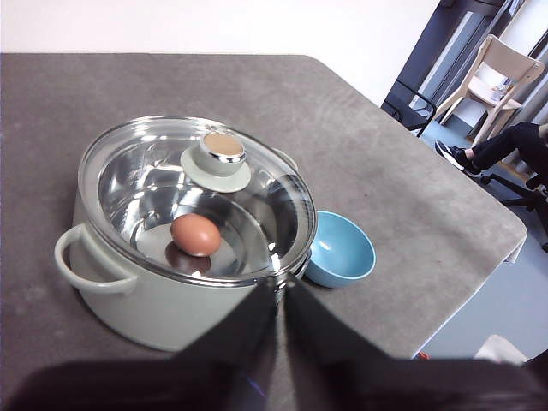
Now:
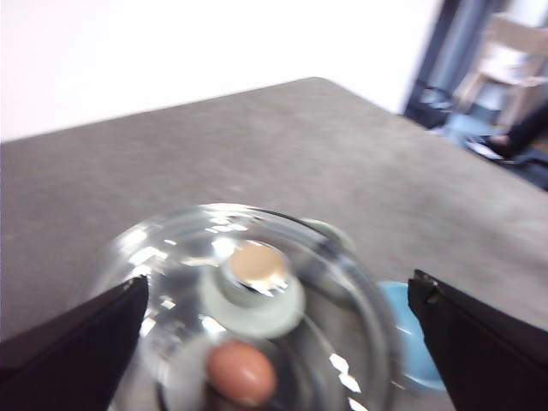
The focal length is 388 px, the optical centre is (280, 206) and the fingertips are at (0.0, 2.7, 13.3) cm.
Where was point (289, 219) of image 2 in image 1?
[254, 140]
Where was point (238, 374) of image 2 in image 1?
[195, 234]
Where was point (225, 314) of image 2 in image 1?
[194, 175]
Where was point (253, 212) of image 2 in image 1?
[227, 128]
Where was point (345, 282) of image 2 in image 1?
[282, 182]
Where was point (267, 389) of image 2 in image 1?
[214, 248]
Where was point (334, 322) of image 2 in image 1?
[269, 216]
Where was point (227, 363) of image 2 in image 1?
[188, 227]
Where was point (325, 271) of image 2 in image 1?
[272, 180]
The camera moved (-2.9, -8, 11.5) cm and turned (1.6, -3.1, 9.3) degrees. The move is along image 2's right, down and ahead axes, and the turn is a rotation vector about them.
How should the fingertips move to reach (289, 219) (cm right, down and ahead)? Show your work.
Match in image 1: (254, 140)
Lens distortion: small
Corrected for the turn = (254, 140) rotated by (-1.6, 3.1, -9.3) degrees = (266, 155)
Parallax in y = 155 - 219 = -64 px
Pixels from centre = 155 - 206 = -51 px
Depth = (focal length · move down - pixels from centre · move ahead) / parallax = (388 · (-8) - (-51) · 11.5) / (-64) = (-3104 - (-586.5)) / (-64) = -2517.5 / (-64) = 39.3 cm
Right of the camera = (x - centre x) · depth / focal length = (289 - 280) · 39.3 / 388 = 0.9 cm
Down from the camera = (y - centre y) · depth / focal length = (219 - 206) · 39.3 / 388 = 1.3 cm
From the fingertips = (right, down, depth) - fingertips = (0.9, 1.3, 39.3) - (0.0, 2.7, 13.3) = (0.9, -1.4, 26.0) cm
If I closed now, would that point be between the fingertips? no
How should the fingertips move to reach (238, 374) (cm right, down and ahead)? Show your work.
Match in image 1: (195, 234)
Lens distortion: small
Corrected for the turn = (195, 234) rotated by (-1.6, 3.1, -9.3) degrees = (223, 256)
Parallax in y = 256 - 374 = -118 px
Pixels from centre = 256 - 206 = 50 px
Depth = (focal length · move down - pixels from centre · move ahead) / parallax = (388 · (-8) - 50 · 11.5) / (-118) = (-3104 - 575) / (-118) = -3679 / (-118) = 31.2 cm
Right of the camera = (x - centre x) · depth / focal length = (238 - 280) · 31.2 / 388 = -3.4 cm
Down from the camera = (y - centre y) · depth / focal length = (374 - 206) · 31.2 / 388 = 13.5 cm
From the fingertips = (right, down, depth) - fingertips = (-3.4, 13.5, 31.2) - (0.0, 2.7, 13.3) = (-3.4, 10.8, 17.9) cm
If I closed now, would that point be between the fingertips? no
